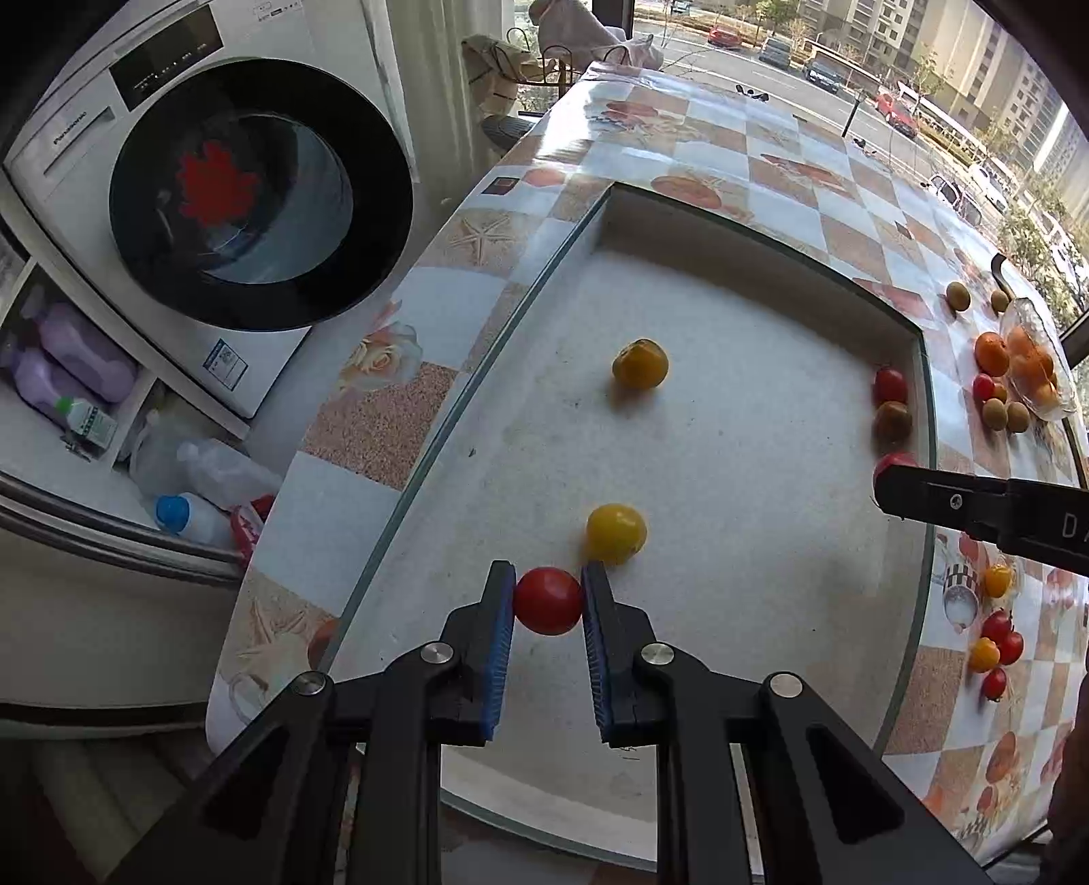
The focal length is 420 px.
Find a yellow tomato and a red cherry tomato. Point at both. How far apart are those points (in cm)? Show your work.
Yellow tomato: pixel (614, 527), depth ≈ 14.4 cm
Red cherry tomato: pixel (546, 594), depth ≈ 11.1 cm
Difference in the image plane ≈ 2.7 cm
Depth difference = 14.4 - 11.1 = 3.3 cm
Total distance = sqrt(difference in the image plane^2 + depth difference^2) = sqrt(2.7^2 + 3.3^2) = 4.3 cm
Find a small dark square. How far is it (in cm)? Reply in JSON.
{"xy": [501, 186], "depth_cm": 25.0}
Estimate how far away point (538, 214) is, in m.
0.24
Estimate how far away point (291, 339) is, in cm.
77.0
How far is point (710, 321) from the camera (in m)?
0.20
